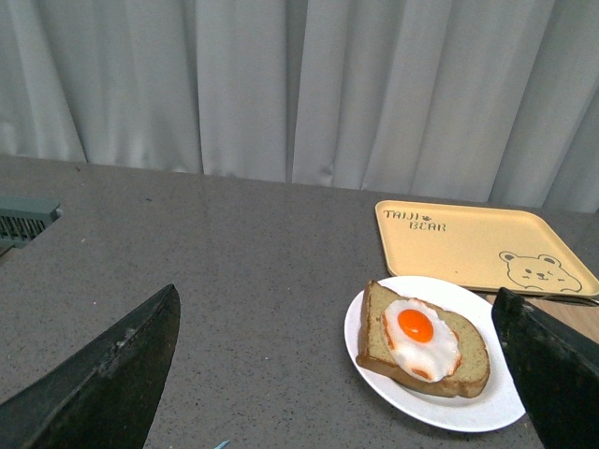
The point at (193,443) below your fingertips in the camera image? Yes.
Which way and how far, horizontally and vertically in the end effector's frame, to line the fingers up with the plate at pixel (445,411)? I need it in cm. 13.0 cm right; 25.9 cm down.
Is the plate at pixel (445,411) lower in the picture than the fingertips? Yes.
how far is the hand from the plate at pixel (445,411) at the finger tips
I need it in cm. About 32.2 cm.
